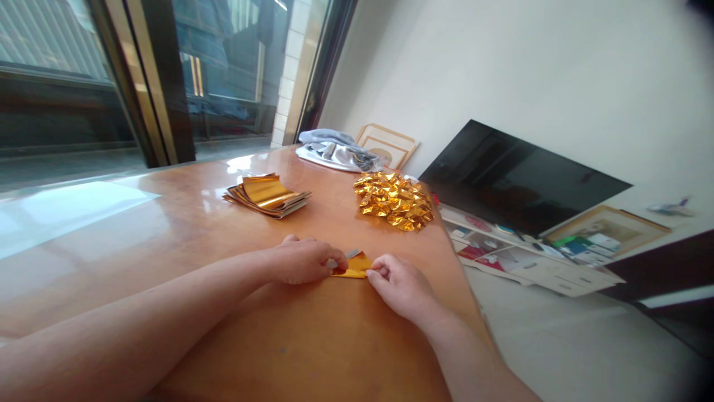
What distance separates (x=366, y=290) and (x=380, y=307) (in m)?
0.040

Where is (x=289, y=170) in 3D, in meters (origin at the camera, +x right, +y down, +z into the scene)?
(-0.552, -0.377, 1.411)

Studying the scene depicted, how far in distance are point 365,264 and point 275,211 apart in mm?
240

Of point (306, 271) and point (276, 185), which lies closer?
point (306, 271)

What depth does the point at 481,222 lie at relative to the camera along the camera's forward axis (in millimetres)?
1563

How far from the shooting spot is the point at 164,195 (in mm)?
355

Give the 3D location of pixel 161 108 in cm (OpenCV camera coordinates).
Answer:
(-55.8, -36.6, 50.6)

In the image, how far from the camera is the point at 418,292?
25.0cm

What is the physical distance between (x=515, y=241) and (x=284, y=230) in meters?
1.886

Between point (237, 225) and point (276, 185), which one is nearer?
point (237, 225)

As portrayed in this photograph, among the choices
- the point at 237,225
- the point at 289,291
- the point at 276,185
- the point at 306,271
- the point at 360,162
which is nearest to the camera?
the point at 306,271

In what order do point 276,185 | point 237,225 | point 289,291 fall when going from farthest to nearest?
point 276,185
point 237,225
point 289,291

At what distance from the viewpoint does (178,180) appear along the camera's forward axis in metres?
0.413

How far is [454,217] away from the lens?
1446 millimetres

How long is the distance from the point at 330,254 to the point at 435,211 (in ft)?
1.943

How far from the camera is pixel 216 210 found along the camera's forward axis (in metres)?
0.360

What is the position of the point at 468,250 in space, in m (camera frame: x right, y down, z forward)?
(1.070, 0.579, 1.743)

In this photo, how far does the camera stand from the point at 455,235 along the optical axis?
5.112 ft

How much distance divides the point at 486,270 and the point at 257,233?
208.3cm

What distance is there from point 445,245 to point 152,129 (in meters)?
1.026

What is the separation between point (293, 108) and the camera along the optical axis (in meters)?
1.204

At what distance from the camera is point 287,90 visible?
1167 millimetres

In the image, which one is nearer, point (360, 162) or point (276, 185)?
point (276, 185)
